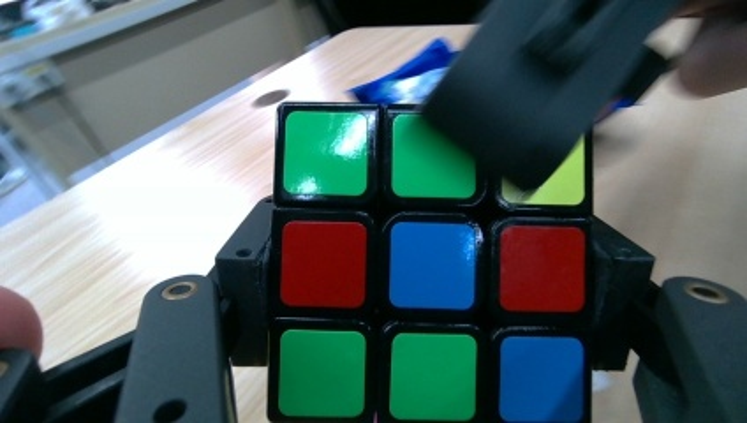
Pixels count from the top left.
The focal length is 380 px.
To pick up the cube at 430,265, how wide is it across?
Answer: 1.5 centimetres
How far away from the viewer does the cube at 430,265 sit?
A. 7.0 centimetres
B. 14.9 centimetres
Answer: A
